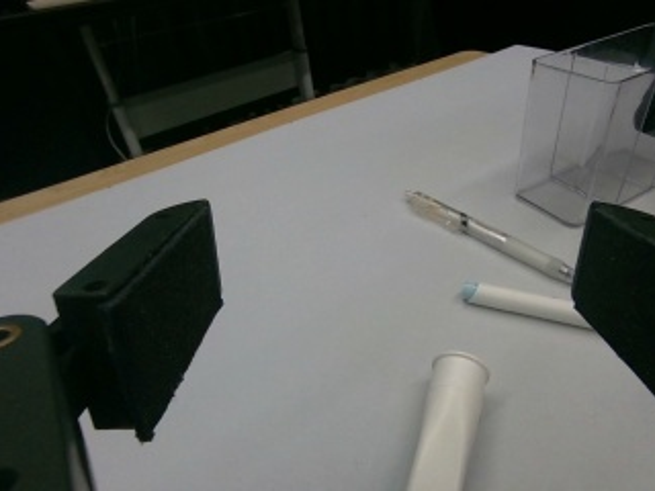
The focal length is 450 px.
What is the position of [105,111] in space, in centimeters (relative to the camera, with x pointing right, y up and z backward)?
(-82.4, 50.1, -172.7)

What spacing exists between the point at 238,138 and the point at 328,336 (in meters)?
0.365

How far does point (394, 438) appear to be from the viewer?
0.199 m

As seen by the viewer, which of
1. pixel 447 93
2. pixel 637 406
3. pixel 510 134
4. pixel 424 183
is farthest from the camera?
pixel 447 93

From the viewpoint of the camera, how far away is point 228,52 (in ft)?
6.541

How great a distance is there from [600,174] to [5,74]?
1873 millimetres

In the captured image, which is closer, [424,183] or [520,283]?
[520,283]

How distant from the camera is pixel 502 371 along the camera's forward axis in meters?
0.217

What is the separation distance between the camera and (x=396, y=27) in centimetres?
256.3

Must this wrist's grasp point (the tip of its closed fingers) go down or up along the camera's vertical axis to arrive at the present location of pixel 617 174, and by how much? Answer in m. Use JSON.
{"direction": "up", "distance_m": 0.049}

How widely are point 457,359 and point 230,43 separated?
2.069 m

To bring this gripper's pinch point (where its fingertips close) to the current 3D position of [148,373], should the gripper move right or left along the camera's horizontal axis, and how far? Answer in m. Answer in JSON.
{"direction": "left", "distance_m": 0.048}

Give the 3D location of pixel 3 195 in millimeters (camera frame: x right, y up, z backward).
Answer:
(-1231, 191, -1793)

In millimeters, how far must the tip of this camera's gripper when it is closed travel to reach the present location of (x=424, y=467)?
100

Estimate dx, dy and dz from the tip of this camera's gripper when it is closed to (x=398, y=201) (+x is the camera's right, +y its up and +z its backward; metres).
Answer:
(0.039, 0.038, -0.247)

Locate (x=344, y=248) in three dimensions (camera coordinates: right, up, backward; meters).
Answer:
(0.013, -0.002, -0.318)

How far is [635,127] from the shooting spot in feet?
0.860

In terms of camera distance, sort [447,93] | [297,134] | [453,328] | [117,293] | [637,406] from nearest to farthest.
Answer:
[117,293]
[637,406]
[453,328]
[297,134]
[447,93]

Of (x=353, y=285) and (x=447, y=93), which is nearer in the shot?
(x=353, y=285)

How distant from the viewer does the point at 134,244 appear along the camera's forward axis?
8.1cm

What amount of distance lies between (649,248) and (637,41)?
29.9 centimetres

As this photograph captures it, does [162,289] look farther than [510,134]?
No

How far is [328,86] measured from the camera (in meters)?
2.537

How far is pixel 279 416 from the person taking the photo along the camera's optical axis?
8.58 inches

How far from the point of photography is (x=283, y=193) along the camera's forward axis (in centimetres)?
39.3

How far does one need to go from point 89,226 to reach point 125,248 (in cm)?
35.6

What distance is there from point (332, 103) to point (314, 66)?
1992 millimetres
